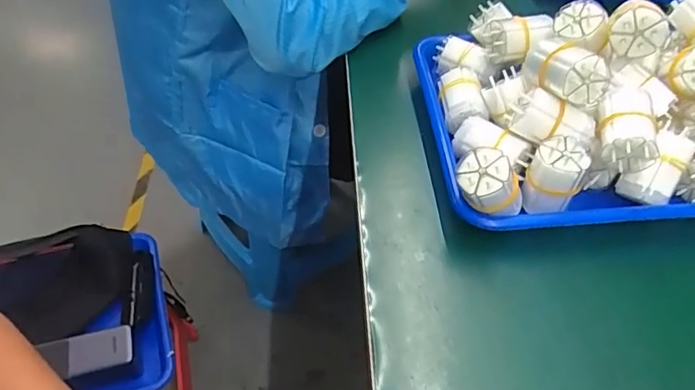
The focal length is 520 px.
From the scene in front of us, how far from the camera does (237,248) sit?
113.4 cm

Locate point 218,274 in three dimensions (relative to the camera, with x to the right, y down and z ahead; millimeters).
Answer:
(-299, 184, 1205)

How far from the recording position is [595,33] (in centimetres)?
43.6

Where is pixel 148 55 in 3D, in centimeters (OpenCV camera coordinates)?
(-29.9, -21.1, 78.5)

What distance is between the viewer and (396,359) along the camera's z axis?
0.342 m

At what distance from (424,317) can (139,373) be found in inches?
18.71

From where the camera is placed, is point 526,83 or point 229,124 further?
point 229,124

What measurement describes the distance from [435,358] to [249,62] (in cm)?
51.0

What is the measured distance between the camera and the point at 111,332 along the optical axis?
2.157ft

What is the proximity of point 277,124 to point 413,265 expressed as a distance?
0.430 m

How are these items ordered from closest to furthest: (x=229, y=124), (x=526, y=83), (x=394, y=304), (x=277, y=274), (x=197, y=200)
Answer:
(x=394, y=304) → (x=526, y=83) → (x=229, y=124) → (x=197, y=200) → (x=277, y=274)

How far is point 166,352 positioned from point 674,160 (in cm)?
61.3

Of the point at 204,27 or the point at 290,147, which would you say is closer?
the point at 204,27

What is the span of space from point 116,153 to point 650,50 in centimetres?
156.4

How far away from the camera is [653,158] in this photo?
0.383 metres

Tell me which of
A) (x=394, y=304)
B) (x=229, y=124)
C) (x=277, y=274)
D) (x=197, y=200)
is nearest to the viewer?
(x=394, y=304)

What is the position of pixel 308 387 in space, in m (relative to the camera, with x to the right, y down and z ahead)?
(-0.080, 0.394, 1.060)

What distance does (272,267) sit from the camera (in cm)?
112.5

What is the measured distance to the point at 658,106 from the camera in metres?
0.407

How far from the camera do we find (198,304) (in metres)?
1.167

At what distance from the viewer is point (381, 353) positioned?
1.131 feet

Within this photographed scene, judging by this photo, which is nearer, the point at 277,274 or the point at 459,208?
the point at 459,208

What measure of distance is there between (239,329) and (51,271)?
470 millimetres
